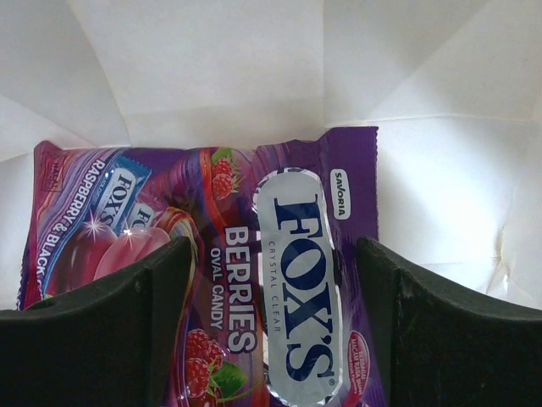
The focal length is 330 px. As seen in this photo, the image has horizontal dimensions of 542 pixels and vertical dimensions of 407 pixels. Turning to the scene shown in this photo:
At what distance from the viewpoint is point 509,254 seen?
7.03 inches

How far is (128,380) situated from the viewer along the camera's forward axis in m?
0.085

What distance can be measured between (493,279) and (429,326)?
4.88 inches

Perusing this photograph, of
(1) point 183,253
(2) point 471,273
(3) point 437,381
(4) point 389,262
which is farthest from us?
(2) point 471,273

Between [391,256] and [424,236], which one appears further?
[424,236]

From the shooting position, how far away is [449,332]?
0.227 feet

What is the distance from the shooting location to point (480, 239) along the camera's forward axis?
7.15 inches

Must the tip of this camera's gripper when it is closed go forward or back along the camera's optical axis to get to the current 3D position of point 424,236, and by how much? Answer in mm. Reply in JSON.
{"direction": "forward", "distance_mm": 32}

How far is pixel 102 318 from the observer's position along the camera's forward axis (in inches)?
2.86

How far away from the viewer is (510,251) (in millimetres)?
179

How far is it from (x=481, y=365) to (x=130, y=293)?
81 millimetres

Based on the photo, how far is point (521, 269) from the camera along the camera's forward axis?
0.576ft

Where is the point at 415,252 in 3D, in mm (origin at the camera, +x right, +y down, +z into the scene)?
(75, 24, 179)

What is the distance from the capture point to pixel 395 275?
0.330ft

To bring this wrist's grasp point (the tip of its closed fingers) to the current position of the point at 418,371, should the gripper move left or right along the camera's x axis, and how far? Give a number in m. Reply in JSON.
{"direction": "right", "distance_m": 0.038}

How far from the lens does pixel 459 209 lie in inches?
7.32

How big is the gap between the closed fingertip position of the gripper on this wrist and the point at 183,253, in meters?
0.040

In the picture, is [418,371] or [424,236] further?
[424,236]

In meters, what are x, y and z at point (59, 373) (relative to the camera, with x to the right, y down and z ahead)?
(-0.041, 0.031, 0.061)

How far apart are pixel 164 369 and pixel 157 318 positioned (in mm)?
23

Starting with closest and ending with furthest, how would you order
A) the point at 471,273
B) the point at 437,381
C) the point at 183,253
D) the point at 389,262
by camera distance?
the point at 437,381
the point at 389,262
the point at 183,253
the point at 471,273

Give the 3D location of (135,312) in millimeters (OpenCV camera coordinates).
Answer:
(-38, 28, 89)

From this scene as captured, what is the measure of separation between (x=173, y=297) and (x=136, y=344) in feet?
0.103

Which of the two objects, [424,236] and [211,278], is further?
[424,236]

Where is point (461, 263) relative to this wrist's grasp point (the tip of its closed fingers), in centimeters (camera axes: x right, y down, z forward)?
(10.0, 1.4, 2.7)

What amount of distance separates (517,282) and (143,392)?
18.3 centimetres

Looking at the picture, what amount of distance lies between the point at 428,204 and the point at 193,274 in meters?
0.132
